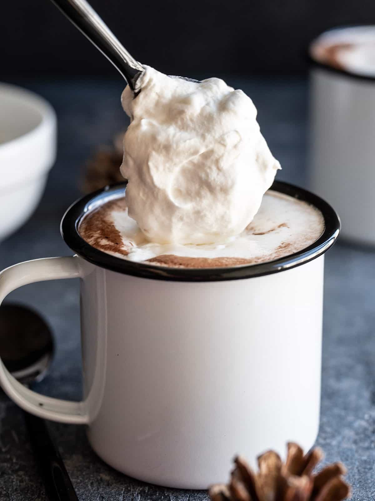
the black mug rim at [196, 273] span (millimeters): 81
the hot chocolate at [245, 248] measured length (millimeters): 76
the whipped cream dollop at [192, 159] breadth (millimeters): 45
